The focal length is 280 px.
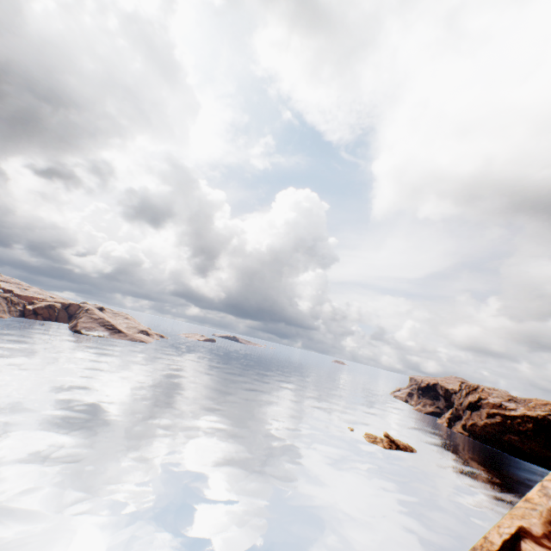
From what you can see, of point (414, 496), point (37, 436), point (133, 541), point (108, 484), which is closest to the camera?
point (133, 541)

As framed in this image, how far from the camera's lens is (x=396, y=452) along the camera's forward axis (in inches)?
2087

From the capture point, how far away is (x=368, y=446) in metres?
53.0

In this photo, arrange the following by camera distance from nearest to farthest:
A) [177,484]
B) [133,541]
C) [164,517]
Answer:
[133,541] < [164,517] < [177,484]

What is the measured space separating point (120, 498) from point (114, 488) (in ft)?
5.08

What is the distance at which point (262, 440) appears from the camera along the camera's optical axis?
44.1m

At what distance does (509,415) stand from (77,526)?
9184 cm

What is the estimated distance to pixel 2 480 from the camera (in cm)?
2312

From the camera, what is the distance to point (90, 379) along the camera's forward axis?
55062 mm

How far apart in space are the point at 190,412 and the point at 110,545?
99.0 feet

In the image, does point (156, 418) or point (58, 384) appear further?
point (58, 384)

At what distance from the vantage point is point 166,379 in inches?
2687

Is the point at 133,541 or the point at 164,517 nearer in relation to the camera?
the point at 133,541

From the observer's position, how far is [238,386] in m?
78.8

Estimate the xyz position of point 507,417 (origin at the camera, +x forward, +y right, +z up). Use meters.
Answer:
(71.06, 59.85, -36.53)

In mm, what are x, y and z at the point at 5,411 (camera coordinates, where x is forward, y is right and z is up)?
(34875, -34167, -17165)

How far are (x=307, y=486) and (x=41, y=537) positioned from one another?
25.7m

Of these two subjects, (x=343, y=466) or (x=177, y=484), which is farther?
(x=343, y=466)

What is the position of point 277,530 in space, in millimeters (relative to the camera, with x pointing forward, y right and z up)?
(24734, 193, -22918)

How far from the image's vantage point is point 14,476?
23922mm

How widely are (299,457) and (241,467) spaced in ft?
34.9

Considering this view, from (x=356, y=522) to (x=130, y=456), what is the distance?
25.5 metres

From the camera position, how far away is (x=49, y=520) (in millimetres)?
20406
